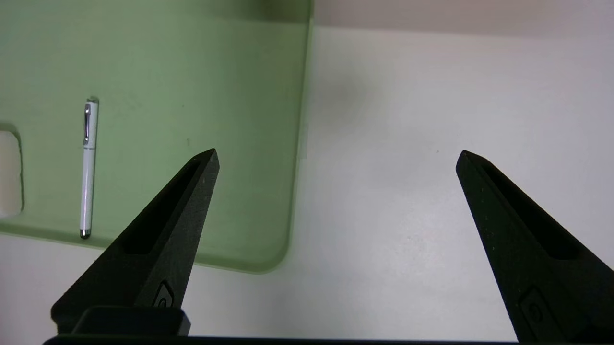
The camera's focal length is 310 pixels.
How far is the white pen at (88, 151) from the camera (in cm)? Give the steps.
Physical size ~ 14.0 cm
Edge pixels: (83, 238), (92, 97)
Size in the image = sqrt((92 - 83)**2 + (238 - 97)**2) = 141 px
Distance from the camera = focal length * physical size / size in the image = 310 * 14.0 / 141 = 30.8 cm
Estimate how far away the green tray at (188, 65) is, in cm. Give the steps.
Physical size ~ 28.3 cm
Edge pixels: (17, 136), (298, 136)
Size in the image = 298 - 17 = 281 px
Distance from the camera = focal length * physical size / size in the image = 310 * 28.3 / 281 = 31.2 cm
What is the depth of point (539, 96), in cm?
26.7
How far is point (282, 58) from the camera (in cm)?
28.5
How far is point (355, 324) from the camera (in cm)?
29.3
